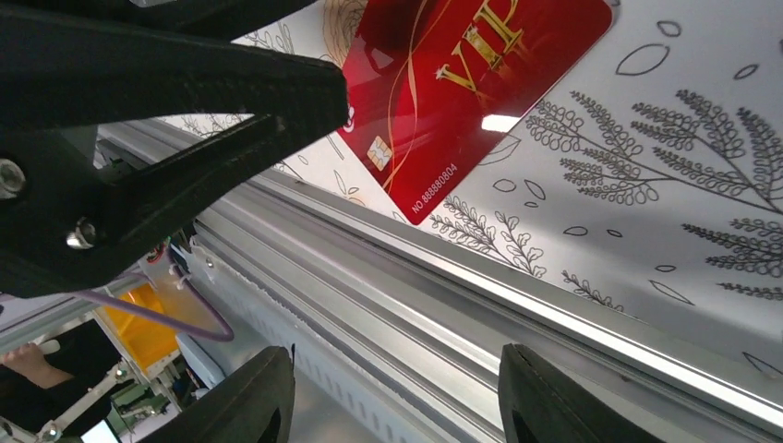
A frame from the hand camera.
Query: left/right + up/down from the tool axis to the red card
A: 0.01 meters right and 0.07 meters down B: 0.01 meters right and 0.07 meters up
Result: B
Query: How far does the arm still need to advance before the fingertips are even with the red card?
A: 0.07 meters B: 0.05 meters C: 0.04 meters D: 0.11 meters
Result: C
